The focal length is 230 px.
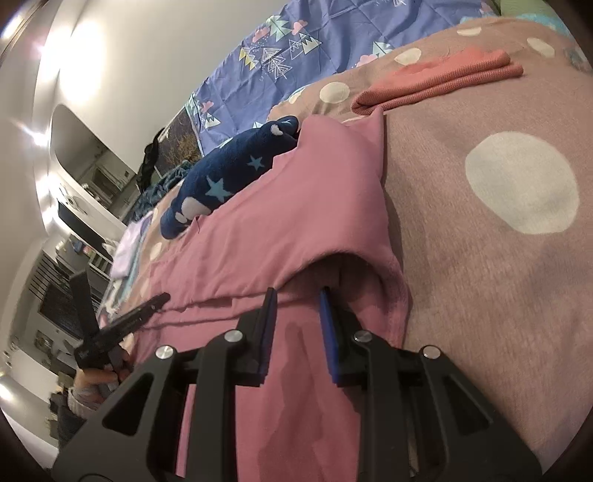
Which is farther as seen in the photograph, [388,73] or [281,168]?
[388,73]

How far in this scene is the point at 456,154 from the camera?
3.79 inches

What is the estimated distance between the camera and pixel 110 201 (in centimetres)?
293.5

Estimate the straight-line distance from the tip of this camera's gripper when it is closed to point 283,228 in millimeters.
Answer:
56

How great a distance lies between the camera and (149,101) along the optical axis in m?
1.097

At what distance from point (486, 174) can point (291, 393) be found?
0.141 metres

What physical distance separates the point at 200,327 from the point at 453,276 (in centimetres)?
19.5

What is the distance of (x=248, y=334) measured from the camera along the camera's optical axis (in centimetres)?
8.2

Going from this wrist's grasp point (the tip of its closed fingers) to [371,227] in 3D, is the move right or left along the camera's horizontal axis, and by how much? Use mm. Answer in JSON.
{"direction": "right", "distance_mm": 34}

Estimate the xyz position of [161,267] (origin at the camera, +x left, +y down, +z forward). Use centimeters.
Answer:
(25.3, 5.9, 36.8)

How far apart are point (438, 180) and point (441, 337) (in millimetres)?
76

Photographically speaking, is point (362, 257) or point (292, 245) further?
point (292, 245)

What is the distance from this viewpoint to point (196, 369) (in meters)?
0.063

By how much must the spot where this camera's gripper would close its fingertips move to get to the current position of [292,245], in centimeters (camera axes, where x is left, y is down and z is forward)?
(0.4, -3.0, 1.5)

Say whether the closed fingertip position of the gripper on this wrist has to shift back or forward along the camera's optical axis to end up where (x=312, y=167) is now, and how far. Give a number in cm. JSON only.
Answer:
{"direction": "forward", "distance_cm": 5.6}

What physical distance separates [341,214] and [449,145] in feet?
0.258

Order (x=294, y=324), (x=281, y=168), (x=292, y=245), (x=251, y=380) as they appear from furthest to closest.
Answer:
(x=281, y=168) > (x=292, y=245) > (x=294, y=324) > (x=251, y=380)

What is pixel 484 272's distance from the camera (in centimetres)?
6.0

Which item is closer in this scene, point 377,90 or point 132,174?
point 377,90

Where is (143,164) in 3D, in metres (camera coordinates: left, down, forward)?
(1.038, -0.477, 1.230)

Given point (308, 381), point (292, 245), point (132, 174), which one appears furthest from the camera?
point (132, 174)

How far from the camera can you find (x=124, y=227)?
8.249ft

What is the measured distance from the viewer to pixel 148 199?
1092mm

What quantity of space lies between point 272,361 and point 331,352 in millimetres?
51

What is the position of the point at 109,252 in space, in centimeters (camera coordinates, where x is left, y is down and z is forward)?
(281.9, 25.9, 254.1)

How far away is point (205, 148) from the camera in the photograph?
995 mm

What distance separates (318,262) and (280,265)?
3.2 centimetres
